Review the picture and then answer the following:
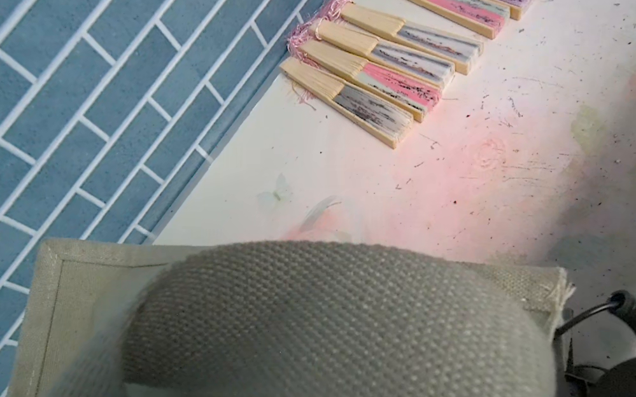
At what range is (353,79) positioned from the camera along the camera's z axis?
53.4cm

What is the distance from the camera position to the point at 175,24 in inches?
20.82

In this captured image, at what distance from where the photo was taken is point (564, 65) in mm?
436

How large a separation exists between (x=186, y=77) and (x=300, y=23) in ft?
0.555

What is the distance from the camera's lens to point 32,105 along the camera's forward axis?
47.0 centimetres

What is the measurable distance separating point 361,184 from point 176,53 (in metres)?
0.249

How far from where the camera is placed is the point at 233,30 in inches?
22.56

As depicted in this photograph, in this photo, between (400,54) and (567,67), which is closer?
(567,67)

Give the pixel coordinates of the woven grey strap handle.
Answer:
(337, 332)

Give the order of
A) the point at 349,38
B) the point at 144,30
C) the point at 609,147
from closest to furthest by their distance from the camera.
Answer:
the point at 609,147 → the point at 144,30 → the point at 349,38

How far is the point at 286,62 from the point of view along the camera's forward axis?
0.597 metres

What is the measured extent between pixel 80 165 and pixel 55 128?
41 millimetres

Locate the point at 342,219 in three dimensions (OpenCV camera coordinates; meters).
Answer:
(0.027, 0.025, 0.461)

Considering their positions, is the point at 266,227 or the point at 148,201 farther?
the point at 148,201

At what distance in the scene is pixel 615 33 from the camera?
42.8 centimetres

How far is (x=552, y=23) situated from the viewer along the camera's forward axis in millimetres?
464

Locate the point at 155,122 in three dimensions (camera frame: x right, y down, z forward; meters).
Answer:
(-0.183, -0.074, 0.551)

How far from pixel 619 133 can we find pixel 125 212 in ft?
1.789
